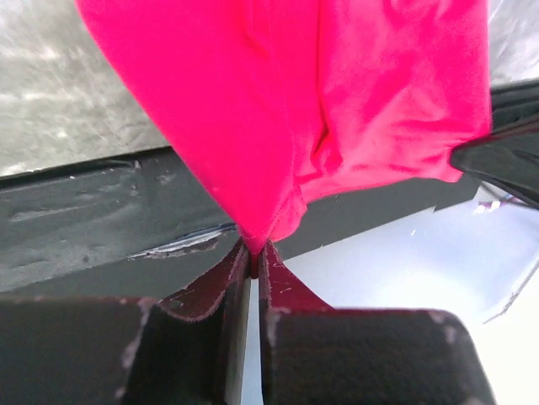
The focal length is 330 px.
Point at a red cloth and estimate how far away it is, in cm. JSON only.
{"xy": [290, 103], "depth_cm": 19.6}
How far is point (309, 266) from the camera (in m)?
0.311
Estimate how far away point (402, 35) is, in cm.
19.3
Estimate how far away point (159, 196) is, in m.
0.205
